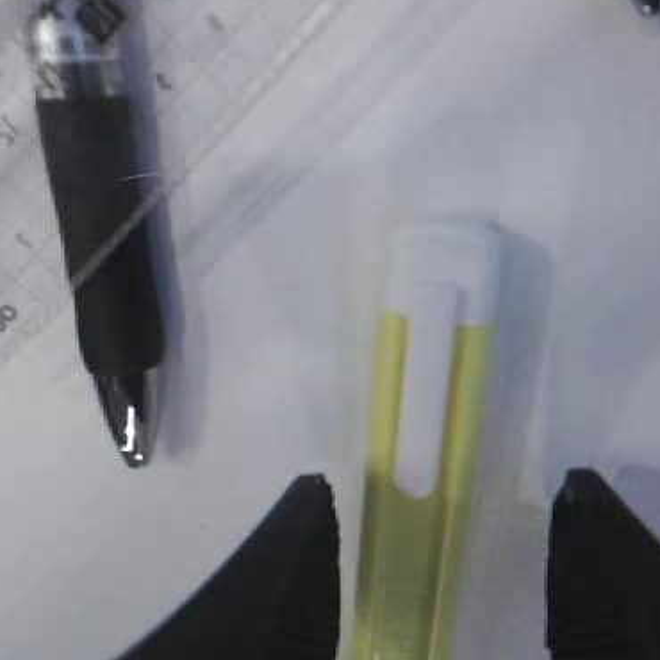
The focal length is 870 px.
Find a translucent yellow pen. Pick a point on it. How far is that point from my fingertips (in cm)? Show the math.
Where the fingertips would meet: at (436, 496), depth: about 12.1 cm
Translucent yellow pen: at (414, 544), depth: about 12.4 cm
Ahead = object depth - fingertip depth = 12.4 - 12.1 = 0.3 cm
Right of the fingertips: about -0.3 cm
Down from the fingertips: about 0.7 cm
Straight-line distance = sqrt(ahead^2 + right^2 + down^2) = sqrt(0.3^2 + (-0.3)^2 + 0.7^2) = 0.8 cm
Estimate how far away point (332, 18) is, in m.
0.12
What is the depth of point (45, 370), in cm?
13.8
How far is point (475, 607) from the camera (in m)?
0.14
